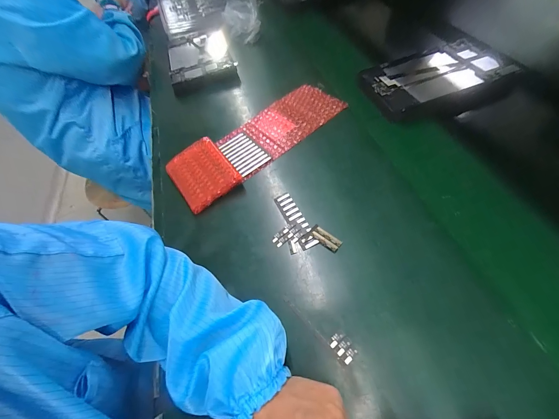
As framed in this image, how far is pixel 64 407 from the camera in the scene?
0.659 ft

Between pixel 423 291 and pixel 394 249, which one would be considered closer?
pixel 423 291

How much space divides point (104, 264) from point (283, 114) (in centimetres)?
38.8

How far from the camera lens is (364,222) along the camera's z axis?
0.369 metres

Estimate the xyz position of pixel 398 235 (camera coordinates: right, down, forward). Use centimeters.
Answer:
(15.0, 3.3, 34.3)

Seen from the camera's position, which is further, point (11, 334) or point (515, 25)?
point (515, 25)

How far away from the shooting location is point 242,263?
1.185 feet

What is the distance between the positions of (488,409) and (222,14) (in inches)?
36.91

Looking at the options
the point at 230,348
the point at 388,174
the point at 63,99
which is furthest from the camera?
the point at 63,99

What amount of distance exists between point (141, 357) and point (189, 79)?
58.3 centimetres

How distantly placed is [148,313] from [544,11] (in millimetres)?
1541

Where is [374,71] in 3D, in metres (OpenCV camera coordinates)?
(0.187, -0.273, 0.535)

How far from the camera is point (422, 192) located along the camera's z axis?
375mm

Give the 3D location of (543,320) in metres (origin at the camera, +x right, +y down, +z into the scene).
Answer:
(0.285, 0.120, 0.293)

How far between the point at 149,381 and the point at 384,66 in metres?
0.659

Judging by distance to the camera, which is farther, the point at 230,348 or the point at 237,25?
the point at 237,25

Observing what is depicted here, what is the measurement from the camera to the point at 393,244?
33.8 centimetres

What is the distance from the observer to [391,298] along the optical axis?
0.304 meters

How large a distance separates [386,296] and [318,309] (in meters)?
0.077

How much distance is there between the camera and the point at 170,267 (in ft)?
1.015

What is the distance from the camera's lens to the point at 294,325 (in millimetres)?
310

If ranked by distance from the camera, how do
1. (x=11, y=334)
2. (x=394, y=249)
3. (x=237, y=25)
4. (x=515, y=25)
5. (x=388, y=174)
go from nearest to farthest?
1. (x=11, y=334)
2. (x=394, y=249)
3. (x=388, y=174)
4. (x=237, y=25)
5. (x=515, y=25)

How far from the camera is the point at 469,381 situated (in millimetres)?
255
